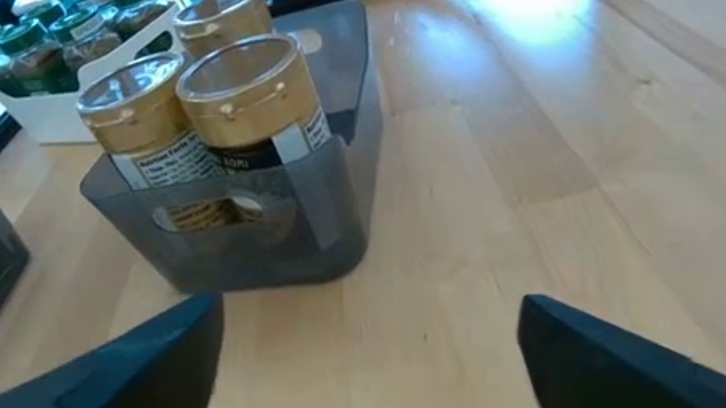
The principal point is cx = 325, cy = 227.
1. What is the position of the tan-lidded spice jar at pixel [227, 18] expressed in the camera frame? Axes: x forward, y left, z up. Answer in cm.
(29.5, 5.6, 11.9)
